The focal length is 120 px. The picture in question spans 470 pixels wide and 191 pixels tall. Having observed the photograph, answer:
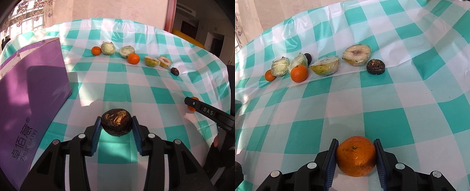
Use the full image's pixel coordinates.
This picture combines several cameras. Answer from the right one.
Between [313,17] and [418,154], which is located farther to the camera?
[313,17]

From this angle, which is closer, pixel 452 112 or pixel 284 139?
pixel 452 112

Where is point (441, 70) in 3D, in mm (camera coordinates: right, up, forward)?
(146, 48, 165)

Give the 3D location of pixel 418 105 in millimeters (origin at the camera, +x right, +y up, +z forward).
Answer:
(94, -11, 159)

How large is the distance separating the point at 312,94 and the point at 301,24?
10.75 inches

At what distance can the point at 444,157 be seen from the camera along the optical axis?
0.095 m

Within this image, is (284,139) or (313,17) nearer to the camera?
(284,139)

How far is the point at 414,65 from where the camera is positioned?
0.216 m

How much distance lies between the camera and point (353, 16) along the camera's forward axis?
0.999 feet

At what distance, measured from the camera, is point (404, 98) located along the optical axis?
0.174 metres

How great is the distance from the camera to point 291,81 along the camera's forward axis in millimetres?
295

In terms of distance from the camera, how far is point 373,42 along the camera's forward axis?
0.287 m

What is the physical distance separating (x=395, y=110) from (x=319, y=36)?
0.314 m

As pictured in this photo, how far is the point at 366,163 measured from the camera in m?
0.087

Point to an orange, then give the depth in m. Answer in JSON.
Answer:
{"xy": [356, 156], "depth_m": 0.087}

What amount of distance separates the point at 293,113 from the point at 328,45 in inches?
9.05

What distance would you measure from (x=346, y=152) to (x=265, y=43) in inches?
19.00

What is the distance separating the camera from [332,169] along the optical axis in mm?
82
